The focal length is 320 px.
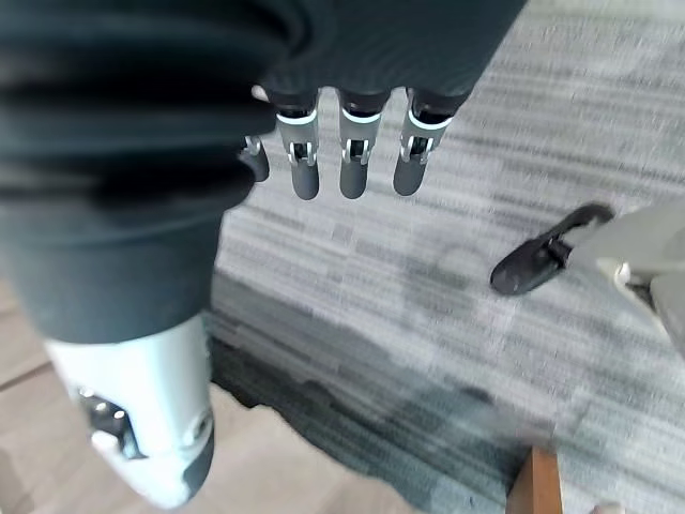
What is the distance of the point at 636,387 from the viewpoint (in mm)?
503

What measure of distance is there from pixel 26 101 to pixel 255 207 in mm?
812

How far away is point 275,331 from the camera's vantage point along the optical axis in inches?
33.55

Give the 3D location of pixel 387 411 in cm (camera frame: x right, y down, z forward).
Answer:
(12.0, 31.4, 71.5)

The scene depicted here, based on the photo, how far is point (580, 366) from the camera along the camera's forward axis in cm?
53.5

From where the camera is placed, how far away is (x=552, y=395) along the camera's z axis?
560 mm

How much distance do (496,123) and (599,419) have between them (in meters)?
0.521

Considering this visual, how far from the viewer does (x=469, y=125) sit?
551 millimetres

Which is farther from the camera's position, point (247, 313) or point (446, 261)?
point (247, 313)

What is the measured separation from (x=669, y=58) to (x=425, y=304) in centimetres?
50.1

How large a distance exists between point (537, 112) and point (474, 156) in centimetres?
10.7

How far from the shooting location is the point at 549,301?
1.770 feet

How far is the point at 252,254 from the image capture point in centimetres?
85.6

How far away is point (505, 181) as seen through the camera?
0.541 meters

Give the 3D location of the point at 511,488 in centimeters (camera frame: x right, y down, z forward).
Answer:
(34.0, 42.1, 61.7)

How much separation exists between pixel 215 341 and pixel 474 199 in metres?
0.834

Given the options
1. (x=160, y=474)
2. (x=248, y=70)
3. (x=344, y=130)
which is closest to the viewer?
(x=248, y=70)

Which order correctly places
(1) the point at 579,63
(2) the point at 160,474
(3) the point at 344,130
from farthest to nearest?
(1) the point at 579,63 > (3) the point at 344,130 > (2) the point at 160,474

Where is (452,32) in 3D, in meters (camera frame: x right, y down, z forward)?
(0.023, -0.045, 0.061)

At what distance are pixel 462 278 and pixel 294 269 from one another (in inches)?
15.04

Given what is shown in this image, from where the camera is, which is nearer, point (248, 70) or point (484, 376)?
point (248, 70)

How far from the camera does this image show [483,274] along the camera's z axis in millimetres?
579

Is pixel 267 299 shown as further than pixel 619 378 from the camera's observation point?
Yes
